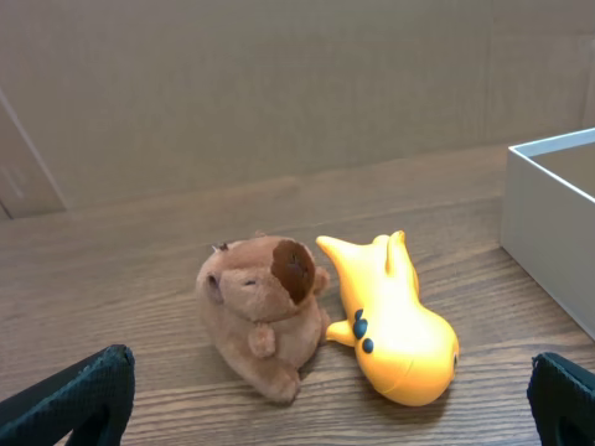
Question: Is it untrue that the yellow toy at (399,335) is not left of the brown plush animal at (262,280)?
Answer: no

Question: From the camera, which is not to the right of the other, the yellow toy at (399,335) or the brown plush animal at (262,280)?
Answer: the brown plush animal

